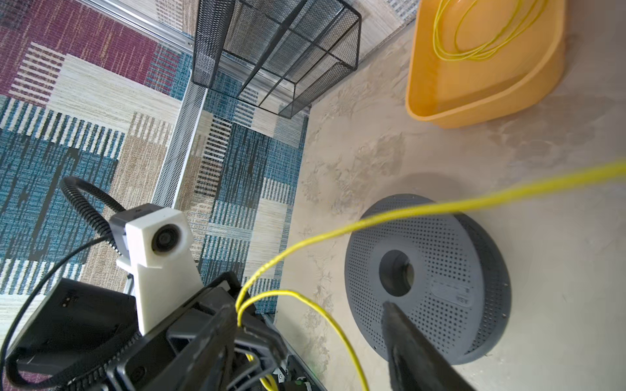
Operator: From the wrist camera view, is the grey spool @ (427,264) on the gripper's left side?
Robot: Nope.
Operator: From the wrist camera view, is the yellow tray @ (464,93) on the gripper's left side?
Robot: Nope.
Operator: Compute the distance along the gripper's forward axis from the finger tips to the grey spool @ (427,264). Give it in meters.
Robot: 0.13
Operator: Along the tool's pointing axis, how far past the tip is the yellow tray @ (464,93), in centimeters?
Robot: 29
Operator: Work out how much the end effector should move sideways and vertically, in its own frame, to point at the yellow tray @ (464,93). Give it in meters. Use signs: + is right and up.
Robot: [0.24, 0.06]
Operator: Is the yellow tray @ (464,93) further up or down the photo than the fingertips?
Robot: Up.
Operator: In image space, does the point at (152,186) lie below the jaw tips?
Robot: Nope.
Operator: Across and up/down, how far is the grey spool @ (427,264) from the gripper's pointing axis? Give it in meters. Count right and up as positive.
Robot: [0.14, -0.10]
